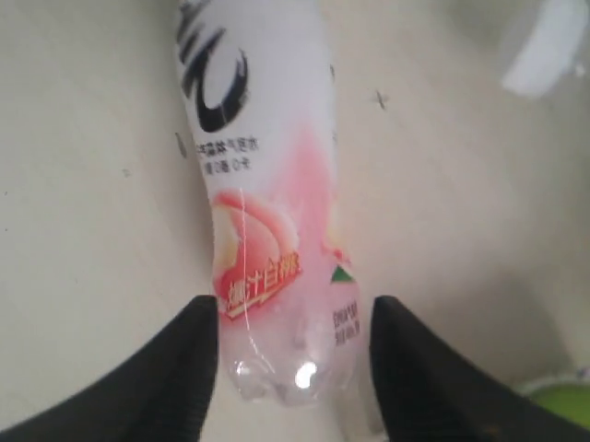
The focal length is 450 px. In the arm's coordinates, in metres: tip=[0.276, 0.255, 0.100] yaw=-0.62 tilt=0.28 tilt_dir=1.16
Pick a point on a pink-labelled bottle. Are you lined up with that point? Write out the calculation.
Pink-labelled bottle: pixel (266, 231)
Where the gripper would land: (298, 272)
Error right in the picture ~ -0.012 m
Error up in the picture ~ 0.016 m
Picture right, in the arm's axes = (cos(yaw), sin(yaw)) = (cos(-0.62), sin(-0.62)) = (0.814, -0.581)
Picture up, in the arm's axes = (-sin(yaw), cos(yaw)) = (0.581, 0.814)
Move = error right * picture right + error up * picture up = -0.012 * (0.814, -0.581) + 0.016 * (0.581, 0.814) = (0.000, 0.020) m
New position = tip + move = (0.276, 0.255) + (0.000, 0.020) = (0.276, 0.275) m
Distance to move = sqrt(0.000**2 + 0.020**2) = 0.02000 m
Lined up (within 0.02 m)? 0.02000 >= 0.02, so no
